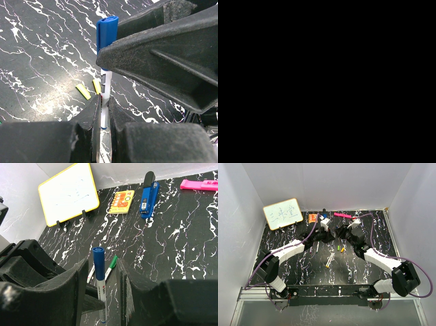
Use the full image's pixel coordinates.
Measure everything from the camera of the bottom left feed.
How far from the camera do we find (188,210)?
365 millimetres

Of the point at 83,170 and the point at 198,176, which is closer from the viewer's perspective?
the point at 198,176

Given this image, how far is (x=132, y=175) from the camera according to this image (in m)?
0.53

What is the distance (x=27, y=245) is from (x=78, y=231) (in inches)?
16.66

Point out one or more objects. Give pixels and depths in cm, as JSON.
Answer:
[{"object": "pen", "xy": [101, 296], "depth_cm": 16.8}]

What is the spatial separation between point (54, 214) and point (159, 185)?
18.19 inches

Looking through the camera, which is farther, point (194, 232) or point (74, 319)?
point (194, 232)

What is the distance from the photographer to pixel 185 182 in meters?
0.40

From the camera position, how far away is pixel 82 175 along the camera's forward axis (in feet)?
1.79

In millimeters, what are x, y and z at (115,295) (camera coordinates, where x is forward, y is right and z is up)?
(354, 17, -132)

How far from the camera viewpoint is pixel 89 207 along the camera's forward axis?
1.789ft

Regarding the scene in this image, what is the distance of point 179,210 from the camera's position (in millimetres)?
378

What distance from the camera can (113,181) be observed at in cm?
58.8

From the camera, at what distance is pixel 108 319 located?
1.096 ft

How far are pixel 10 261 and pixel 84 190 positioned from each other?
49.1cm

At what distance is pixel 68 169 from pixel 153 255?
51.0 cm

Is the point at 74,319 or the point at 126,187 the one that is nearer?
the point at 74,319

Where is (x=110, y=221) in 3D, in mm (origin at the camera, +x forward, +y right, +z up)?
(494, 6, 88)
